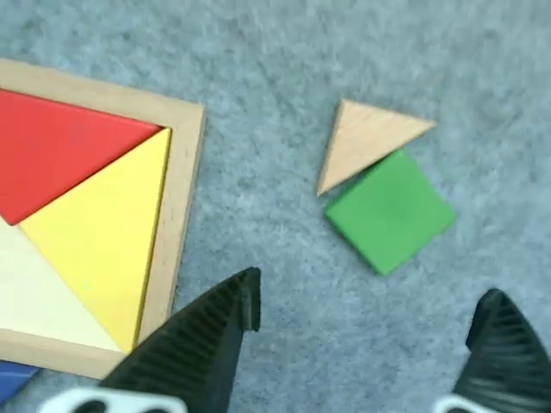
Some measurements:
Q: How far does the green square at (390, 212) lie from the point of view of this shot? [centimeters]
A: 14 centimetres.
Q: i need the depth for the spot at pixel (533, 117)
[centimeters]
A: 14 centimetres.
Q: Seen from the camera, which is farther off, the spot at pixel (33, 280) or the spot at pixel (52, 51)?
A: The spot at pixel (33, 280).
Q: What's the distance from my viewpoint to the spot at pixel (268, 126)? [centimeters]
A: 14 centimetres.
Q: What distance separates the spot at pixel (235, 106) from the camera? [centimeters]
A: 14 centimetres.
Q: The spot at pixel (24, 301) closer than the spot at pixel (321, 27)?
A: No.
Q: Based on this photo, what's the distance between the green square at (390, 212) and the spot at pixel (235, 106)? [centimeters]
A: 7 centimetres.
